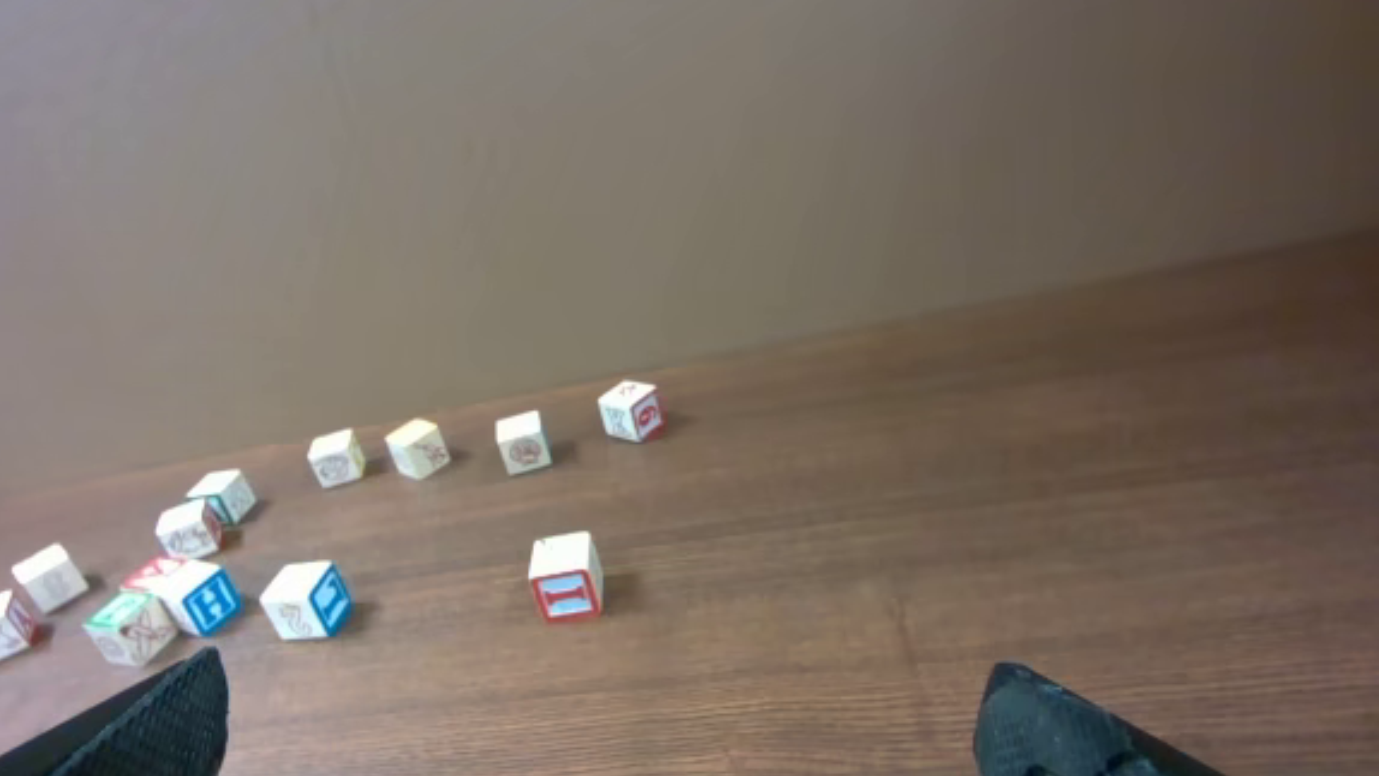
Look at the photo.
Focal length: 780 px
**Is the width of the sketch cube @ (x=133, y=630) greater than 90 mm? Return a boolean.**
false

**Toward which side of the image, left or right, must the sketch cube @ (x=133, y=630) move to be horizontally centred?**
right

